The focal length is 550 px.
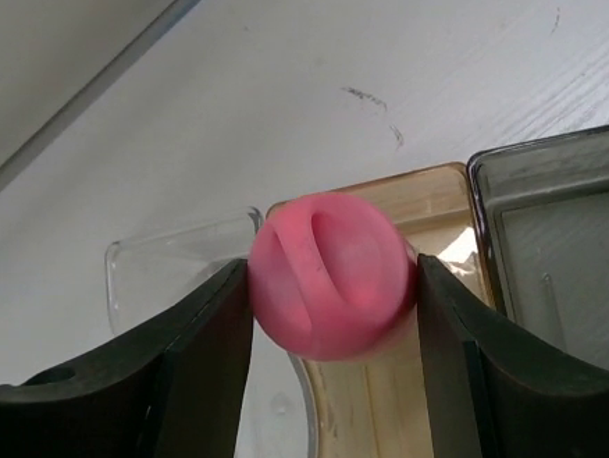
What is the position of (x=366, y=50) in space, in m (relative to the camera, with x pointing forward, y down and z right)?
(0.280, -0.093, 0.032)

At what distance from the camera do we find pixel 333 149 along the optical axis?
0.28 m

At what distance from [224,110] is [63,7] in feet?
0.39

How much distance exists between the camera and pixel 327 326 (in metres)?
0.13

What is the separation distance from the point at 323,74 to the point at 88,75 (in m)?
0.17

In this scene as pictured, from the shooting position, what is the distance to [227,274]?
13.2cm

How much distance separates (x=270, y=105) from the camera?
0.979 ft

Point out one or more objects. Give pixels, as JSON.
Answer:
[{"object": "clear box", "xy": [174, 272]}]

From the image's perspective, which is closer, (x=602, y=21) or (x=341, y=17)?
(x=602, y=21)

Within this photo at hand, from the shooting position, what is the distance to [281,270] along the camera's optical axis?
0.439ft

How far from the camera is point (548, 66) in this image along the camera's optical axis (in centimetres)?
24.1

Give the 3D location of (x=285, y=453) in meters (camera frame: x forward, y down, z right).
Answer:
(0.265, 0.105, -0.008)

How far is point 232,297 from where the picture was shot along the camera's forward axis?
11.9 cm

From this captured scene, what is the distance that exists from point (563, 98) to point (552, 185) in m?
0.04

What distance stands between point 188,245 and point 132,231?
0.11 m

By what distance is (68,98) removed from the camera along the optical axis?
37.1 centimetres

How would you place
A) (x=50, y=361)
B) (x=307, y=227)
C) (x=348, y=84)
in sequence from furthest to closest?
(x=50, y=361), (x=348, y=84), (x=307, y=227)

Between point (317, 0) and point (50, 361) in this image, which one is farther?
point (50, 361)
